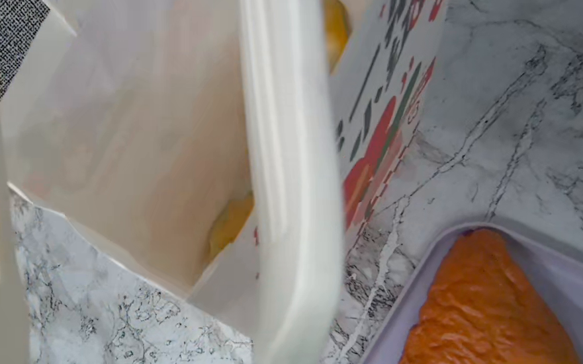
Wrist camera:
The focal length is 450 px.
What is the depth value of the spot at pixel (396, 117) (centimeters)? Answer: Around 29.0 centimeters.
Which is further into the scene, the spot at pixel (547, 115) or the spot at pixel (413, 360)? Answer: The spot at pixel (547, 115).
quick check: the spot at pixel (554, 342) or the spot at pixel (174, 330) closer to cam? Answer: The spot at pixel (554, 342).
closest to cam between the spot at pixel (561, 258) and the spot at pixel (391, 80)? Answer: The spot at pixel (391, 80).
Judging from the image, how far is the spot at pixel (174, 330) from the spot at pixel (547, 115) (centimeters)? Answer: Around 33.3 centimeters.
